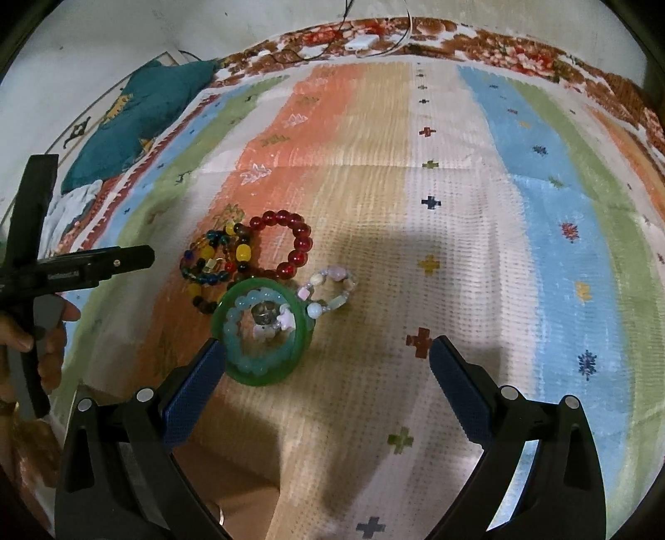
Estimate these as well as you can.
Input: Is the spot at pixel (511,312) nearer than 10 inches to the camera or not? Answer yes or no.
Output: yes
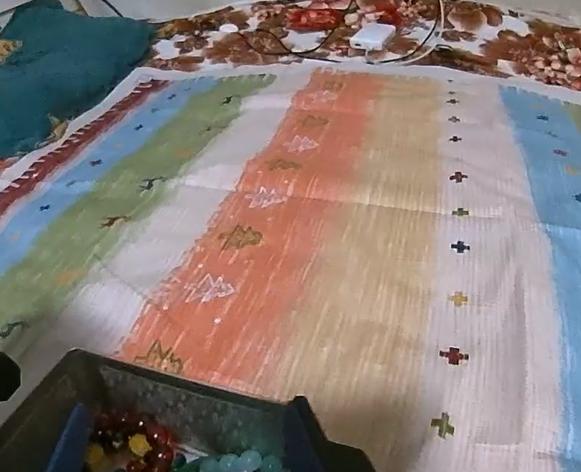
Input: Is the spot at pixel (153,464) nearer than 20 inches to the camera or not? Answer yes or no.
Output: yes
